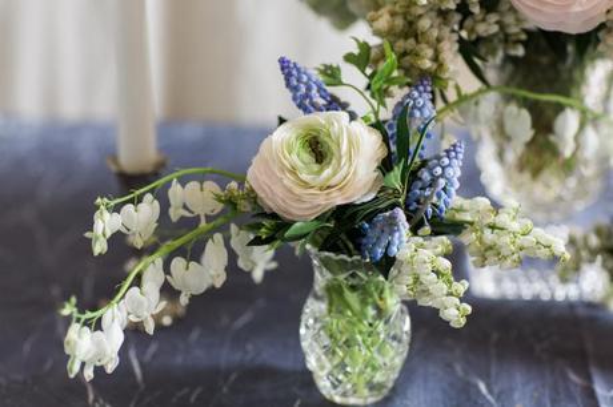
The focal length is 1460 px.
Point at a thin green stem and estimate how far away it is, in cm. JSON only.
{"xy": [520, 95], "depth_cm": 79.2}
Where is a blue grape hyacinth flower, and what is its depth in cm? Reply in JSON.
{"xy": [415, 109], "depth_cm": 71.6}
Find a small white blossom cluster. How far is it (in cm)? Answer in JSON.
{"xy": [152, 305], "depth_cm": 70.1}
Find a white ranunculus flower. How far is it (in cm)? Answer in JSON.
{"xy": [317, 165], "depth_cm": 67.9}
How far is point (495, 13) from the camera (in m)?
0.767
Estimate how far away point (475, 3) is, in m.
0.752
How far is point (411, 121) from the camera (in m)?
0.723
